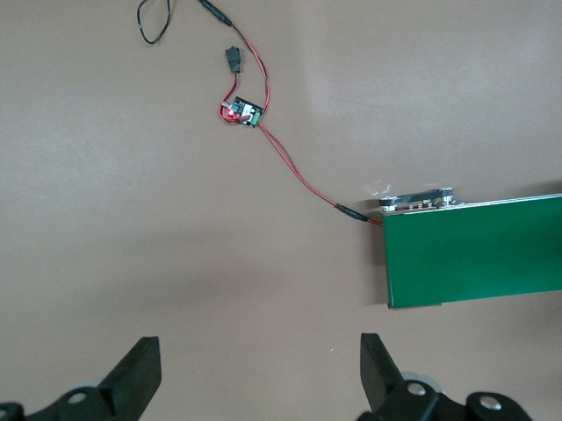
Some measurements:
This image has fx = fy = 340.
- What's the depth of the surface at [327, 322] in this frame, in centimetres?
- It's about 61.6 cm away.
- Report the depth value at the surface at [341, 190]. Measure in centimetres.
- I'd say 57.9 cm.
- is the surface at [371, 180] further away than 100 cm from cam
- no
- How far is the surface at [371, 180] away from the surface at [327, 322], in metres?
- ~0.265 m
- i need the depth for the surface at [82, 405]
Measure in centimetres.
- The camera is 9.9 cm from the surface at [82, 405].
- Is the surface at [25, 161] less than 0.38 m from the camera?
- no
